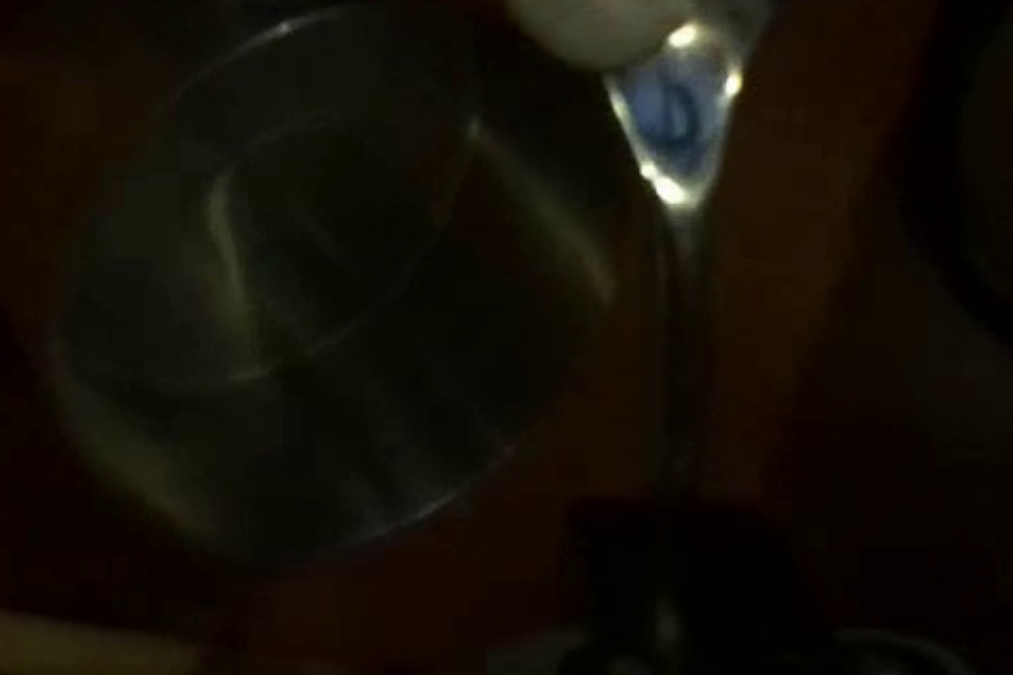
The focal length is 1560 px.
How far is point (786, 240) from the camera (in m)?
0.291
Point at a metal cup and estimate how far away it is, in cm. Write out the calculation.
Location: (304, 200)
Edges: (9, 153), (571, 373)
Apparent size = √((571 - 9)² + (373 - 153)²) = 604 px
True size ≈ 8.7 cm
Distance from the camera = focal length × true size / apparent size = 1560 × 8.7 / 604 = 22.5 cm
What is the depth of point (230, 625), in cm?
32.5
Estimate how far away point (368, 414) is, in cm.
23.4
